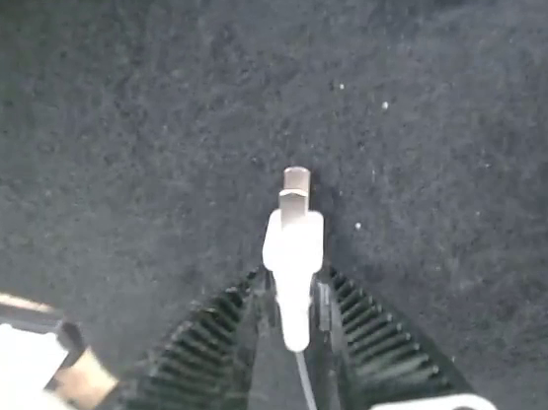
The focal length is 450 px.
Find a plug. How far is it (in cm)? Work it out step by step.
Pixel: (293, 245)
Edges: (263, 259), (322, 259)
Apparent size = 322 - 263 = 59 px
Physical size ≈ 1.6 cm
Distance = focal length * physical size / apparent size = 450 * 1.6 / 59 = 12.2 cm
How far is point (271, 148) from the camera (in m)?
0.119
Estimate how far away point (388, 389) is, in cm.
8.5
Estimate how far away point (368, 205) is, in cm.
12.6
